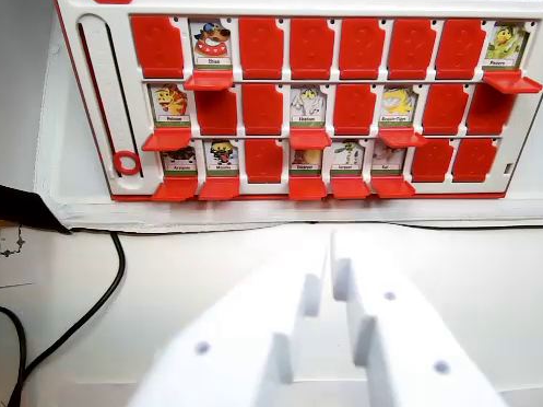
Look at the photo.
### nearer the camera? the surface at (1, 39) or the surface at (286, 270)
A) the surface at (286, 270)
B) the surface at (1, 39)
A

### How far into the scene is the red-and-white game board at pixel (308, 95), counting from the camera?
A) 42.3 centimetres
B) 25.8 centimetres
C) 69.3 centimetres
B

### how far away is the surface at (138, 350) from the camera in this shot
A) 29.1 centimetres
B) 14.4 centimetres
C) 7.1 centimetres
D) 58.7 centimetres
A

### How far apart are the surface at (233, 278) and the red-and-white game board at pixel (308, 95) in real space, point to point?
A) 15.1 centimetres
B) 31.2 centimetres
A

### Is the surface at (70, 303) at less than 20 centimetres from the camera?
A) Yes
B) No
B

